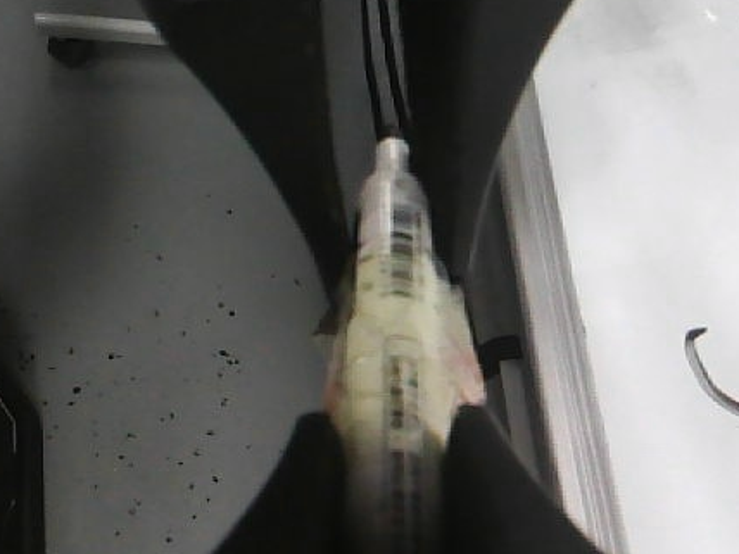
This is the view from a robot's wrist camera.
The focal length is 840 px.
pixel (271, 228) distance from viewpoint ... 118.1 cm
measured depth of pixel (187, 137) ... 120.2 cm
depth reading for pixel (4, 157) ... 113.6 cm
